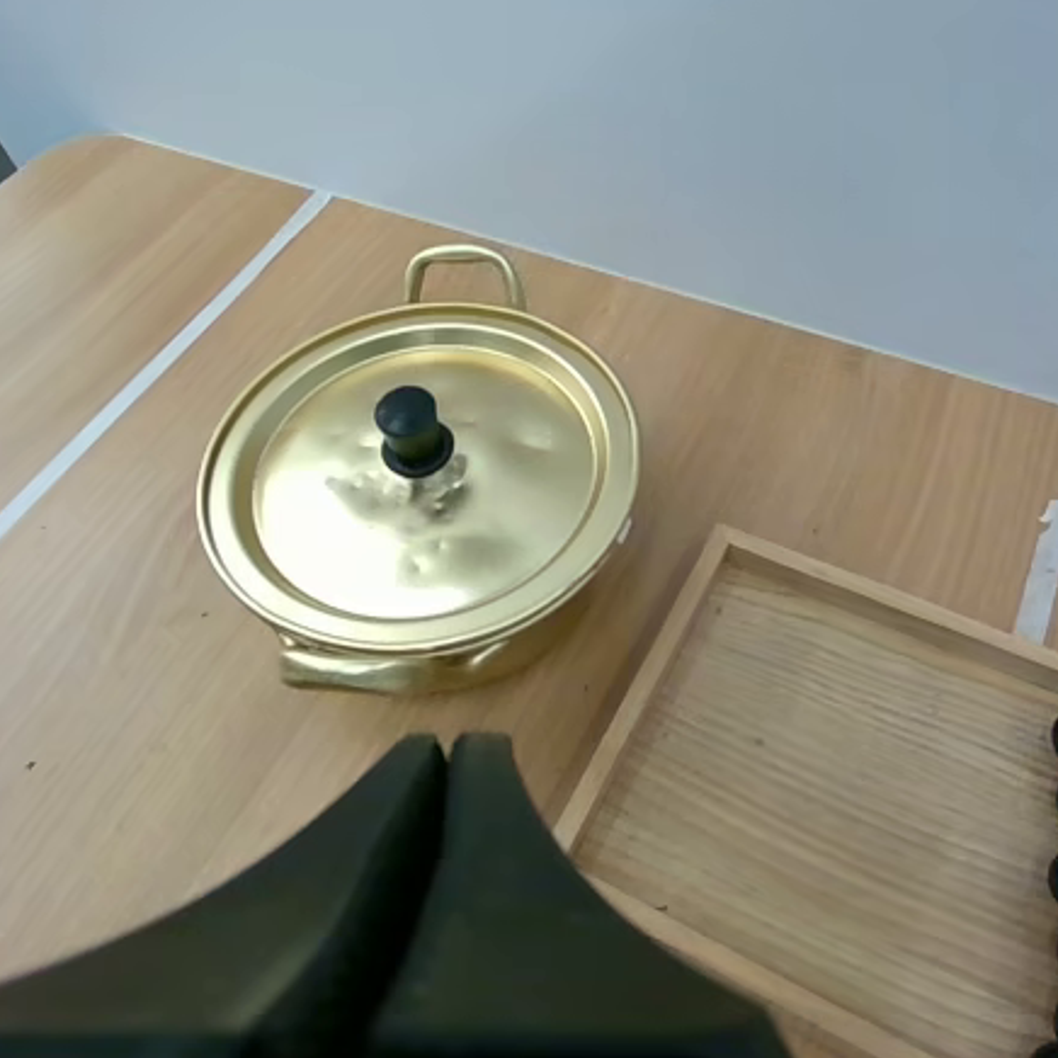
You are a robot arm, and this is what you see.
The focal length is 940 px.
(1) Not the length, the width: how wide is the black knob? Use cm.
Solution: roughly 2.3 centimetres
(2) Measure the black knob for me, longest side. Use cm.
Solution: Around 3.2 centimetres, longest side.
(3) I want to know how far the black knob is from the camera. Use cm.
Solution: 34.5 centimetres, roughly.
